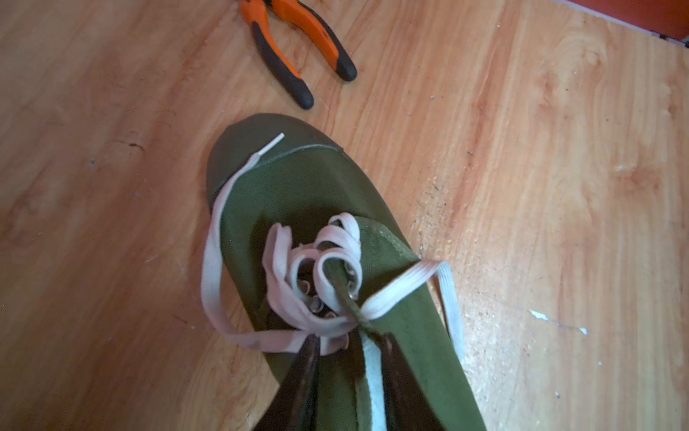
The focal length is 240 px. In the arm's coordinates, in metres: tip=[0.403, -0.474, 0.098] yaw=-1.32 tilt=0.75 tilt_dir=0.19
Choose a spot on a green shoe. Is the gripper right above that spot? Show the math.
Green shoe: pixel (264, 229)
Where the gripper would land: (342, 318)
Offset right in the image ≈ -0.046 m
Offset up in the image ≈ 0.049 m
Image right, in the arm's axes = (cos(yaw), sin(yaw)) = (cos(-1.32), sin(-1.32)) = (0.248, -0.969)
Image up, in the arm's axes = (-sin(yaw), cos(yaw)) = (0.969, 0.248)
Move = offset right * image right + offset up * image up = -0.046 * (0.248, -0.969) + 0.049 * (0.969, 0.248) = (0.036, 0.057) m
Target = tip + move = (0.403, -0.474) + (0.036, 0.057) = (0.439, -0.417) m
Distance to move = sqrt(0.036^2 + 0.057^2) = 0.067 m
Lined up (within 0.02 m)? 0.067 >= 0.02, so no
